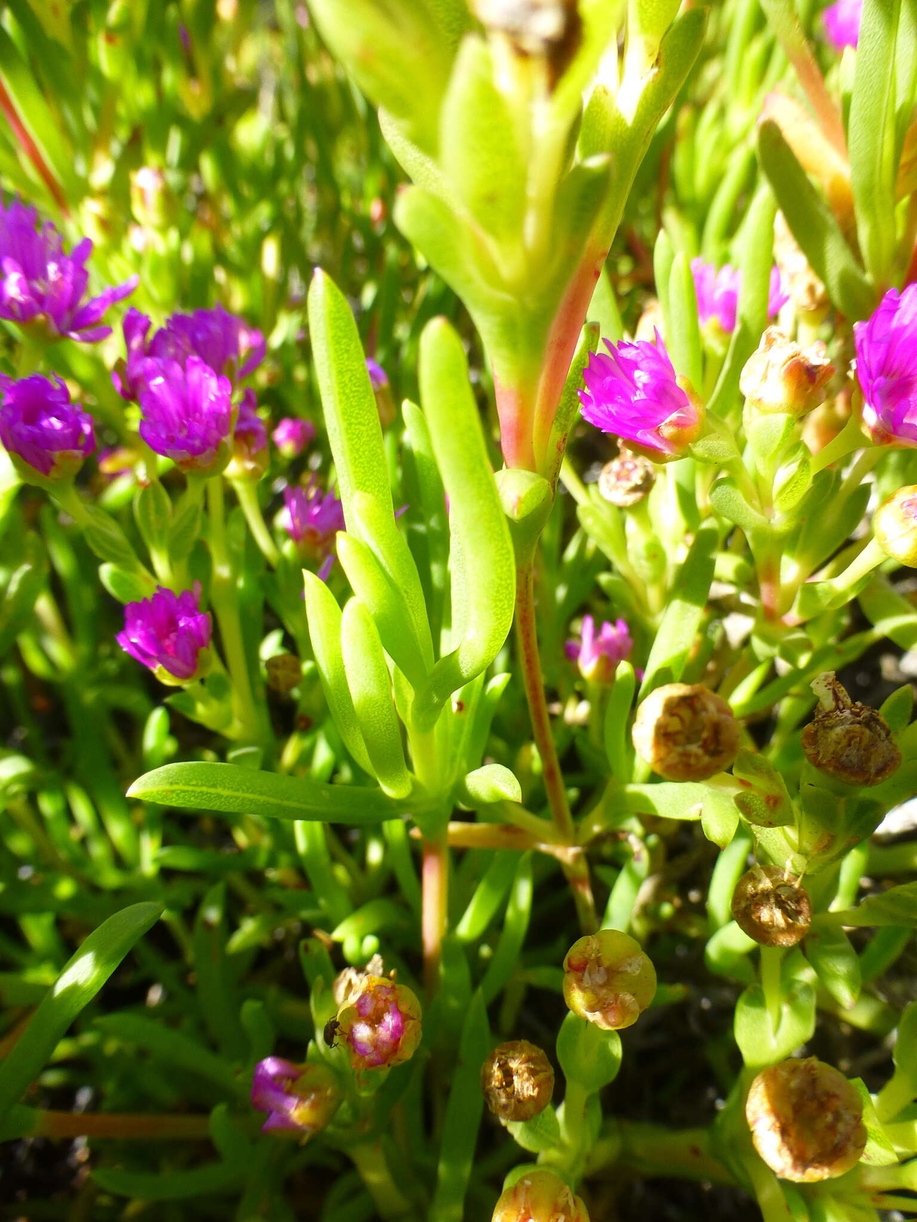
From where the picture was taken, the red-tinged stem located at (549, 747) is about 106mm away.
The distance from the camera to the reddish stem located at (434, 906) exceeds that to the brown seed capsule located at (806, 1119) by 21mm.
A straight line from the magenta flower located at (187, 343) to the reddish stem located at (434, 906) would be 67mm long.
